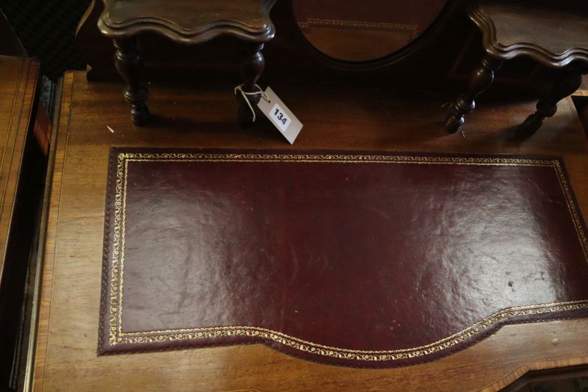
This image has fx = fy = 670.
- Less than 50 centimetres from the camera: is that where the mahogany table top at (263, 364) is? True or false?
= false
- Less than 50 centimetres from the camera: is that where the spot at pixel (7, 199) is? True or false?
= false
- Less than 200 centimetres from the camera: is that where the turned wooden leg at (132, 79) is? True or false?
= true
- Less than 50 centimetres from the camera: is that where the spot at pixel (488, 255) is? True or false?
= false
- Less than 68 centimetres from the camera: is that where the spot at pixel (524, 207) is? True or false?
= false
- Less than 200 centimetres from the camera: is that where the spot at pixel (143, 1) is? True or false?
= true
